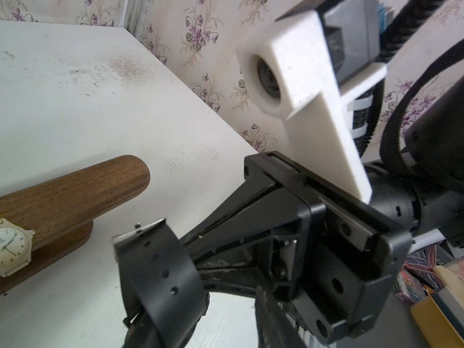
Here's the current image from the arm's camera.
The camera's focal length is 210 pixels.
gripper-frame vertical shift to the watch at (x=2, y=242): down 0.9 inches
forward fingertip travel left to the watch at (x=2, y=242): 2.3 inches
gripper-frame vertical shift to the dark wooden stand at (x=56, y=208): down 0.9 inches
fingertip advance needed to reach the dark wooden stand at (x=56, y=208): 4.0 inches
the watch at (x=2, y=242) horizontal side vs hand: left
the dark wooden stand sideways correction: left 5.8 inches
